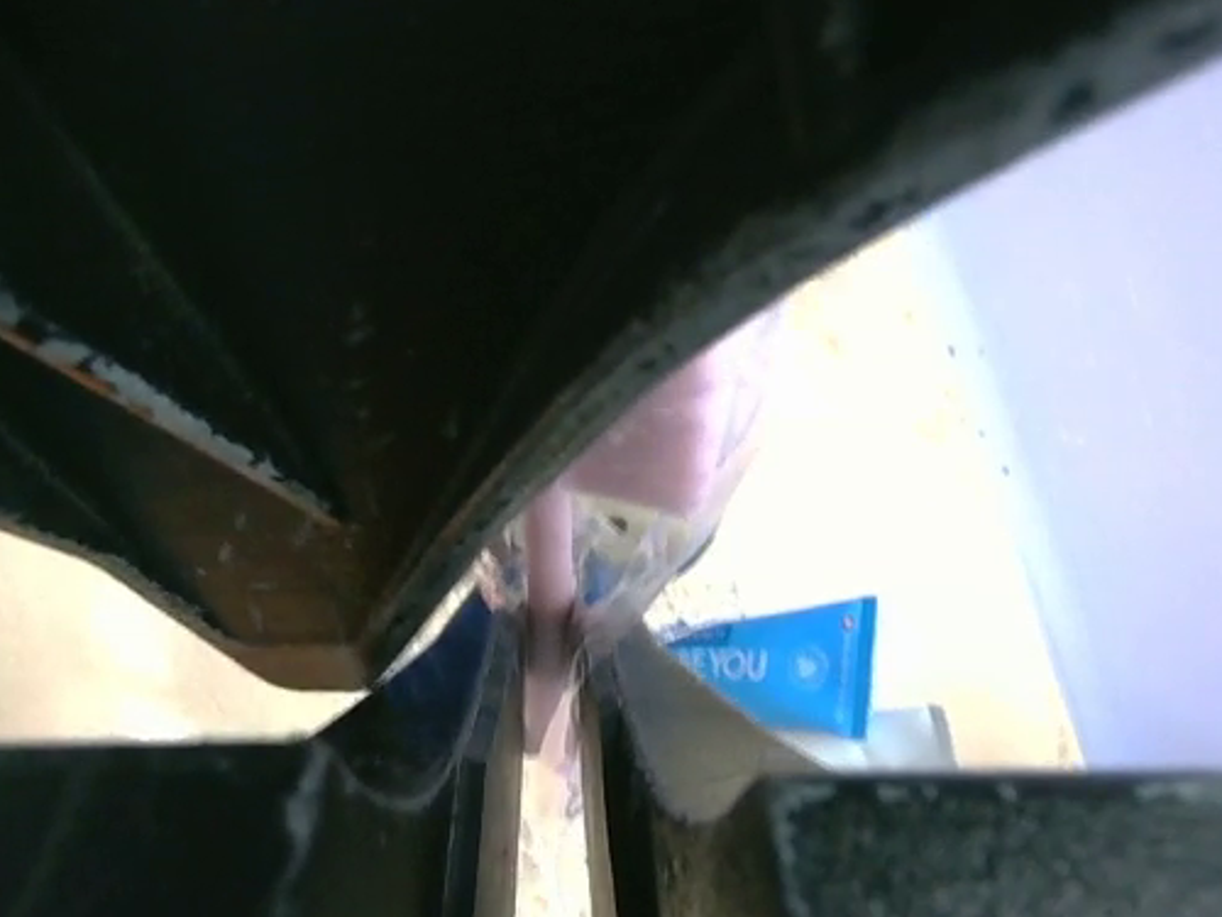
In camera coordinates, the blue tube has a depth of 12.3 in.
